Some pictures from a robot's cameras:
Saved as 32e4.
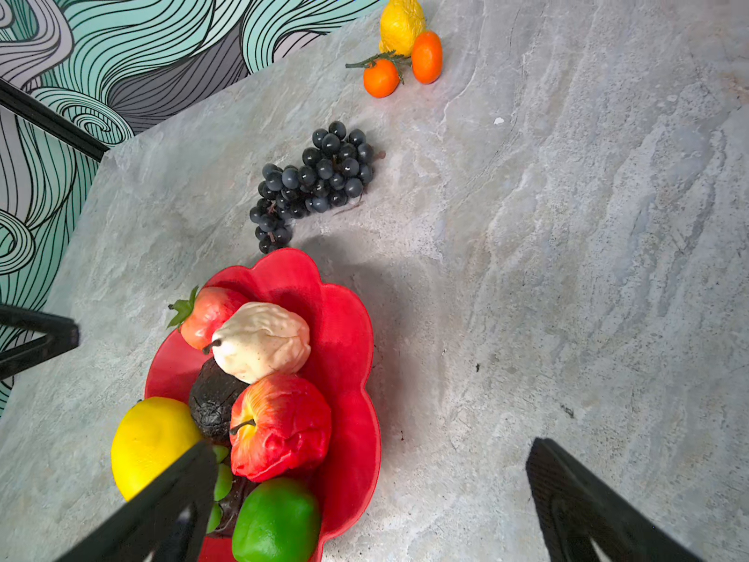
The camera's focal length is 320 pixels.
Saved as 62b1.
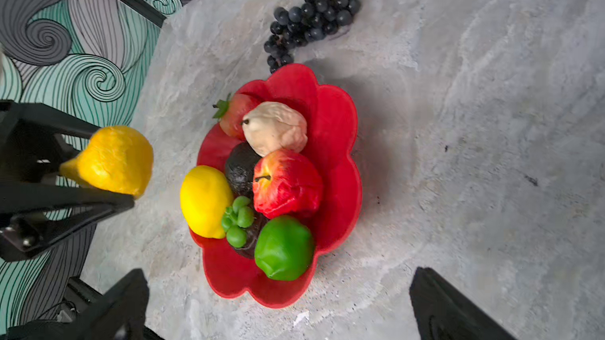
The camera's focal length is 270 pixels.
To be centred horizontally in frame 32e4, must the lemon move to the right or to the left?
Right.
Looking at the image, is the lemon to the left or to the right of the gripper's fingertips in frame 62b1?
Left.
